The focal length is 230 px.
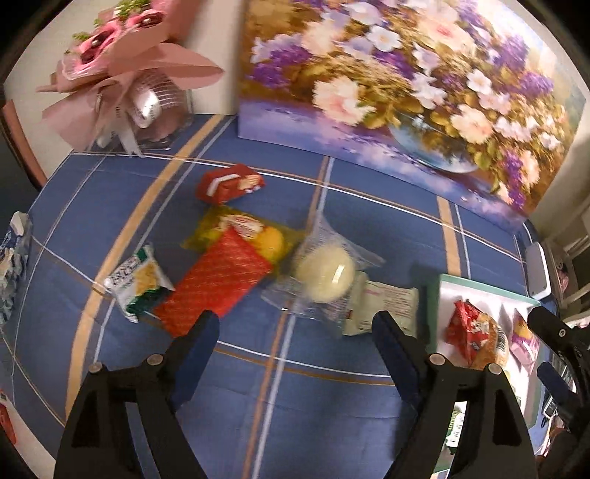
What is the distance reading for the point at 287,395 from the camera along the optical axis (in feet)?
0.590

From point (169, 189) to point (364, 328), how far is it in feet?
0.993

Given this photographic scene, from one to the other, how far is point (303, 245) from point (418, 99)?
0.867 feet

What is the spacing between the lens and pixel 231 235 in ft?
0.675

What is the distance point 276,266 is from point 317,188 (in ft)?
0.469

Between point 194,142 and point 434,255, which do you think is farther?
point 194,142

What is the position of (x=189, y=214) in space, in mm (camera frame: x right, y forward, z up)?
(-131, 261, 47)

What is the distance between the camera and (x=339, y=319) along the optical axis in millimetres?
206

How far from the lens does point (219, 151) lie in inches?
12.73

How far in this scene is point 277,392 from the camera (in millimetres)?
180

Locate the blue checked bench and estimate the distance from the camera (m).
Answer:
[332,398], 0.181 m

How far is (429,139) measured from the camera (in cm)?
26.3

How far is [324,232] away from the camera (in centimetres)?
21.5

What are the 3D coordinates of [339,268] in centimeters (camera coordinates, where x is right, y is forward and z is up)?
(4.0, 20.0, -1.4)

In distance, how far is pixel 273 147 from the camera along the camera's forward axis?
33.6 cm

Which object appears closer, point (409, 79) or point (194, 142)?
point (409, 79)

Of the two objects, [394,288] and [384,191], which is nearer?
[394,288]

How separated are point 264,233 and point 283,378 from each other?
0.457 ft

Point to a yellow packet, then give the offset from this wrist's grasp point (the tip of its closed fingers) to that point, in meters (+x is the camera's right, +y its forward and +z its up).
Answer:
(254, 236), offset (-0.037, 0.080, 0.050)
